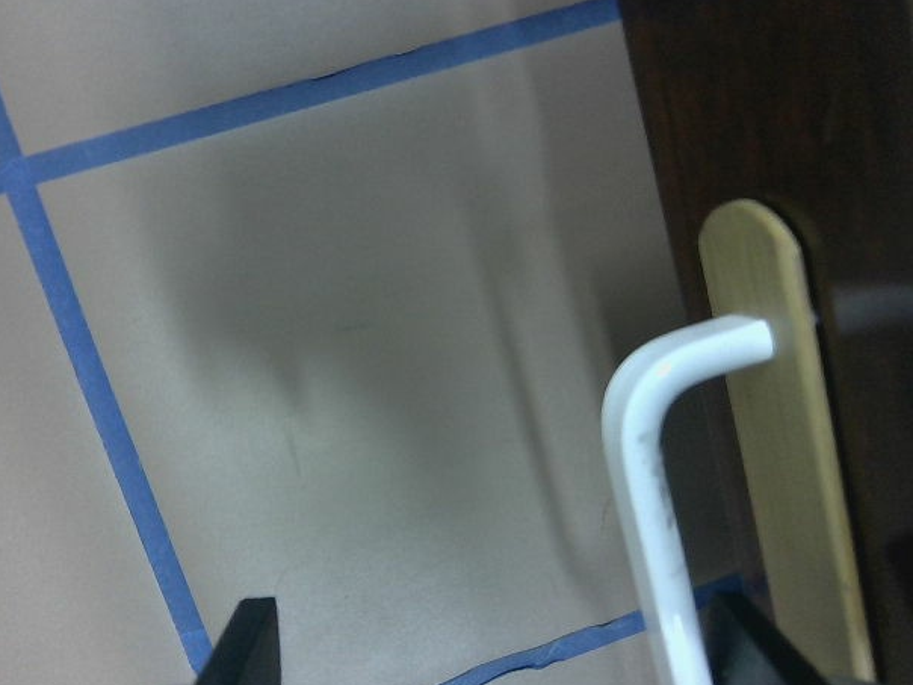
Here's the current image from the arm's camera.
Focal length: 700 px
Q1. Point to the white bent handle. If something is missing from the image, reply None.
A1. (655, 490)

